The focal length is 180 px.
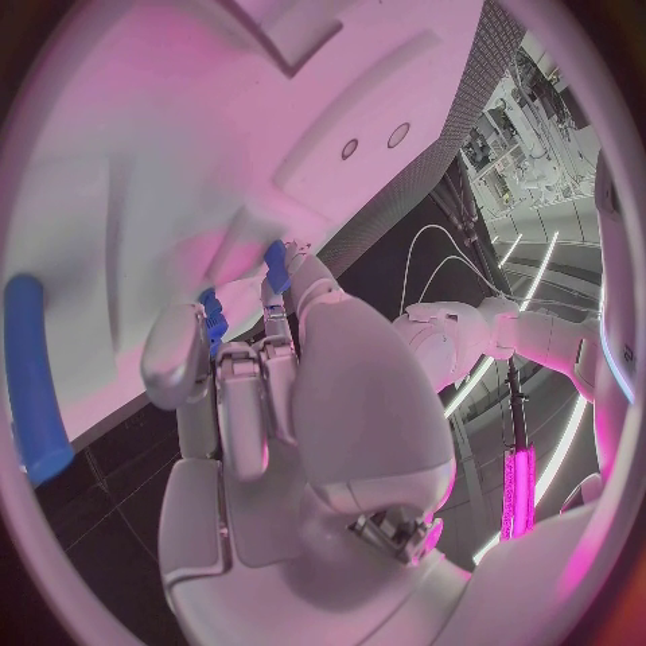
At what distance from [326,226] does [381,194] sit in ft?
0.365

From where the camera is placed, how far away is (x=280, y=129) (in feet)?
0.197

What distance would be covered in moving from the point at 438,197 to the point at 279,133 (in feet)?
2.267

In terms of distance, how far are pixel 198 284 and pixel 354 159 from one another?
125 mm

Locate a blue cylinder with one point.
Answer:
[35, 381]

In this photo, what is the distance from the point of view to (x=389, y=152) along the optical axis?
117mm

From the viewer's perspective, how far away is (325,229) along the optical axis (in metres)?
0.181

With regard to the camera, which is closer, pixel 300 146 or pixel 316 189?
pixel 300 146

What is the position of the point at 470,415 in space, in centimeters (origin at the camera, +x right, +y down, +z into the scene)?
(279.5, 134.6, 242.8)

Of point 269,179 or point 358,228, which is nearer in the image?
point 269,179

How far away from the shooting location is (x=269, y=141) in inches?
2.46

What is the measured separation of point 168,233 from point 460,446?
115.62 inches

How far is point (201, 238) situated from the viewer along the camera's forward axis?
3.12 inches

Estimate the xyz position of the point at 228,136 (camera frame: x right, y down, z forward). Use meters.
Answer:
(-0.033, -0.055, 0.048)

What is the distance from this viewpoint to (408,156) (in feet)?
0.483

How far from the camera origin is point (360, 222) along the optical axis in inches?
10.84

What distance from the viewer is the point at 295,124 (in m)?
0.062

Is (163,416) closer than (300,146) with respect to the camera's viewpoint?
No
